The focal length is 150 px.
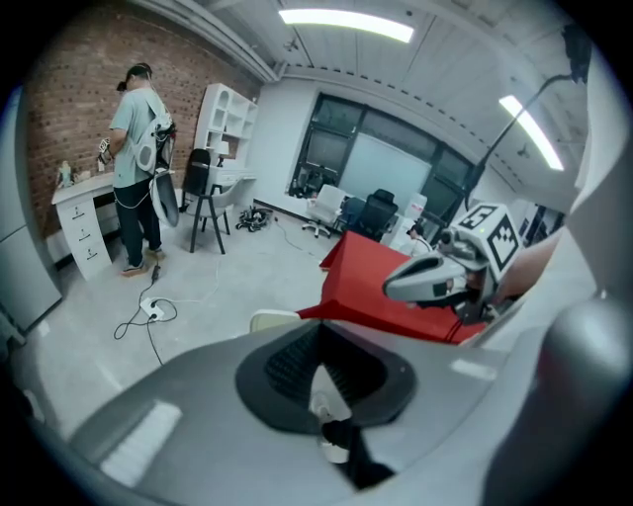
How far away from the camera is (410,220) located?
91.26 inches

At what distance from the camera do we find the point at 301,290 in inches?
56.38

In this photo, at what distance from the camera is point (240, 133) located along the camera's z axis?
1.995m

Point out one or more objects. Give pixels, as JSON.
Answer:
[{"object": "windows", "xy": [385, 157]}]

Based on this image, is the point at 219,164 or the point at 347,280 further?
the point at 219,164

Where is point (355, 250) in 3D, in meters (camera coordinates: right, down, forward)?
(0.169, 0.010, 0.671)

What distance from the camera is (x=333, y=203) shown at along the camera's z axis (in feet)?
8.747

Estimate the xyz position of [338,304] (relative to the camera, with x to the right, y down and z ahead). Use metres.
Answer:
(0.052, 0.147, 0.370)

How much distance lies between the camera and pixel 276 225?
8.120 ft

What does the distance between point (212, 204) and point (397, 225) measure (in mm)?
2803

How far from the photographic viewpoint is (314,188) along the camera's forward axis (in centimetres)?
313.0

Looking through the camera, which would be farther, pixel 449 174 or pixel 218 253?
pixel 449 174

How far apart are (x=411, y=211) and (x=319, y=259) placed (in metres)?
1.801

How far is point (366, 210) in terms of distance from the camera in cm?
228.9

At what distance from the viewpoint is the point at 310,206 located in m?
2.623

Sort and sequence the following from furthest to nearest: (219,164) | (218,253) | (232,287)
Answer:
(219,164), (218,253), (232,287)

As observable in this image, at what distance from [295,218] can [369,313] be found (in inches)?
112.32

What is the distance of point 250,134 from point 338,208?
7.019 ft
